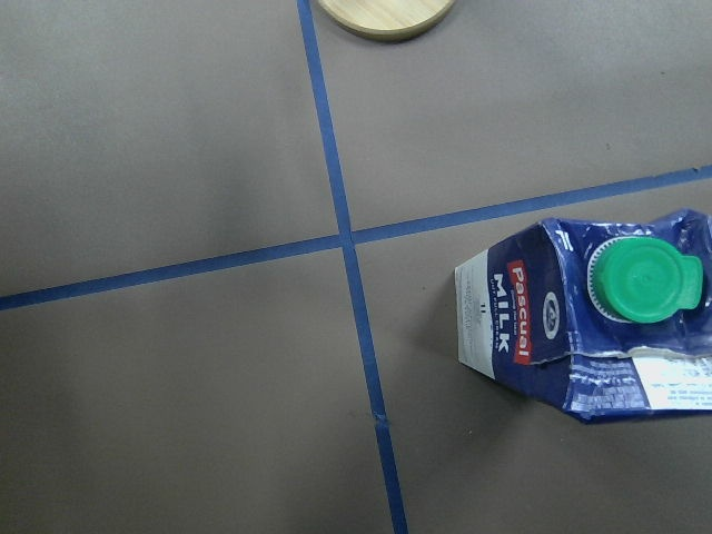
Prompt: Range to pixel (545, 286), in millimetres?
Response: 202

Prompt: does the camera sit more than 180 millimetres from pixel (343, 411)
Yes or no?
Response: Yes.

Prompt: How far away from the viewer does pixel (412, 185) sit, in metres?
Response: 0.39

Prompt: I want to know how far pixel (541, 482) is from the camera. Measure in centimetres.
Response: 37

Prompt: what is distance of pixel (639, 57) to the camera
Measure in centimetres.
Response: 39

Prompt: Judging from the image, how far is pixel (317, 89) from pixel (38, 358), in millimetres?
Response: 289

